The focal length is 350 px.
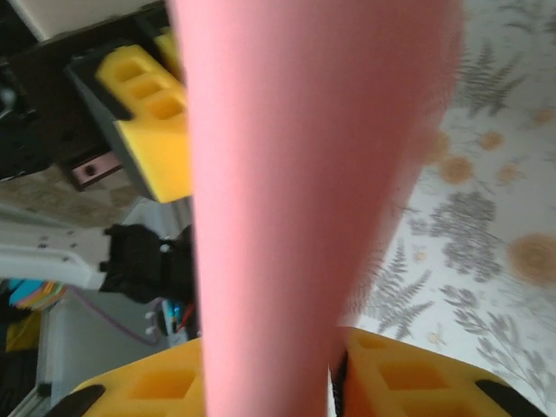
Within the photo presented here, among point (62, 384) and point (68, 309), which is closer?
point (62, 384)

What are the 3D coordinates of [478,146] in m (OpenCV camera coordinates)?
(0.191, -0.059, 0.330)

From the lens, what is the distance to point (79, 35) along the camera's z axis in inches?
5.33

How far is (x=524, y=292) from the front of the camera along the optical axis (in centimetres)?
26.8

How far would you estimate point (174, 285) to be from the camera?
478mm

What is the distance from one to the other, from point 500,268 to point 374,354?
0.268 meters

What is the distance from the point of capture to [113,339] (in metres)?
0.643

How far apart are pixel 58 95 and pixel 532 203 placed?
1.097ft

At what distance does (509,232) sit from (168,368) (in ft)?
1.009

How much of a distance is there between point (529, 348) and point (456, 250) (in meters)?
0.091

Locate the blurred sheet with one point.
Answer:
[299, 174]

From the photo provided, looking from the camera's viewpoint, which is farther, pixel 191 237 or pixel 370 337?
pixel 191 237

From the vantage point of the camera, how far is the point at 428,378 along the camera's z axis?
68 mm

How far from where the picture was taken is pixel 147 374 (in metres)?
0.068

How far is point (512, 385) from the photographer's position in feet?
0.833

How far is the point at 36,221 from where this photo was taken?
65.6 cm

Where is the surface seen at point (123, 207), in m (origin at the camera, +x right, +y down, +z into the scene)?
(-0.344, -0.002, 0.789)

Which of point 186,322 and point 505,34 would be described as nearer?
point 505,34
